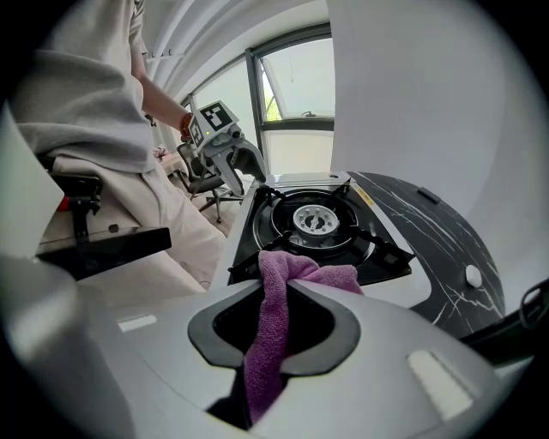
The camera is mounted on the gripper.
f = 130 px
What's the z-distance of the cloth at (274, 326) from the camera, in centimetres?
around 7 cm

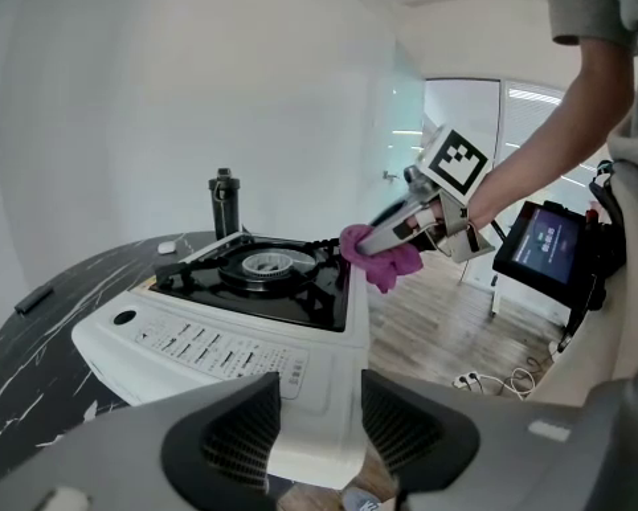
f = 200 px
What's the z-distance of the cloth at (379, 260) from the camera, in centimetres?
around 27 cm

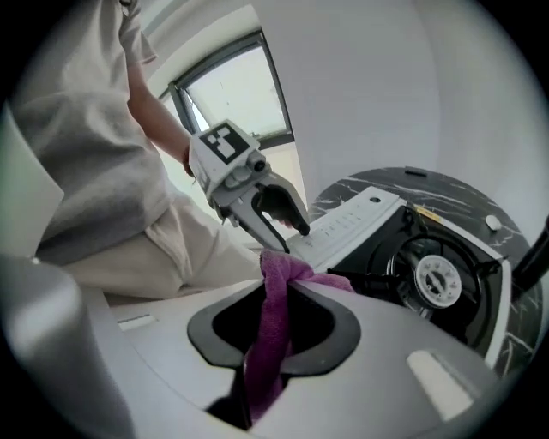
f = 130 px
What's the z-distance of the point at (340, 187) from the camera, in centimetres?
around 46 cm

